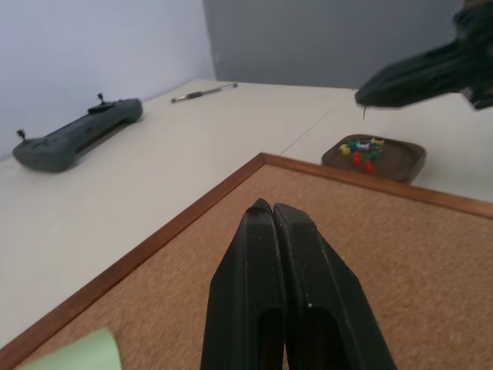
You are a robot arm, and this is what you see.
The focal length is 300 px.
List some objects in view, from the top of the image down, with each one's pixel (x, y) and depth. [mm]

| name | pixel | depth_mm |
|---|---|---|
| colorful push pin | [345, 150] | 328 |
| gray remote controller | [57, 151] | 397 |
| colorful push pin | [373, 156] | 314 |
| colorful push pin | [357, 157] | 313 |
| brown tray | [397, 160] | 306 |
| colorful push pin | [369, 166] | 298 |
| cork board | [424, 271] | 188 |

